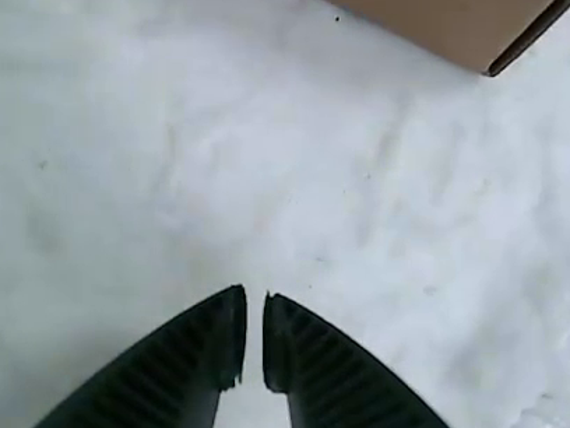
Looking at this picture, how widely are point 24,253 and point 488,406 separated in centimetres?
12.7

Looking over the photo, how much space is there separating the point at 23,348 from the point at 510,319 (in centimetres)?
12.8

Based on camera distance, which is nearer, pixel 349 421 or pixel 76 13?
pixel 349 421

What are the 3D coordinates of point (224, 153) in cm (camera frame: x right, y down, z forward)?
(-1.7, -1.7, 17.7)

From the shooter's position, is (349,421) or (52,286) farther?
(52,286)

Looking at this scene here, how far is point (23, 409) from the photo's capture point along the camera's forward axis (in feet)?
0.493

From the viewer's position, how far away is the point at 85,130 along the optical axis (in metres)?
0.176

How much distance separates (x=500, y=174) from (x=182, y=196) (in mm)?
93

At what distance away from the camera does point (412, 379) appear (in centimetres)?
16.5

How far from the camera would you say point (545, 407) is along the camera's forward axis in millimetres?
166

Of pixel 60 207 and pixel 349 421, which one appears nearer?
pixel 349 421

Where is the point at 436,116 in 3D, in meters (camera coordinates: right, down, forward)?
(0.045, -0.029, 0.189)

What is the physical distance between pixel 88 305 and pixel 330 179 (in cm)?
7.3

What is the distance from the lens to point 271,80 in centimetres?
18.5

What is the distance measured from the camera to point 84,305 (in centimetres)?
16.0

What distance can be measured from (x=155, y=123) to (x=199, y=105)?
13mm

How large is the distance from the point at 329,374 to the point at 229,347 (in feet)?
0.080

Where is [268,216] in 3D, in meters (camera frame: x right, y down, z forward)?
(-0.004, 0.001, 0.173)

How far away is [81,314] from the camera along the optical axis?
6.26 inches

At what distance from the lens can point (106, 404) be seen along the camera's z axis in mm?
100

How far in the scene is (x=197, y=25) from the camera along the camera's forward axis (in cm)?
18.8
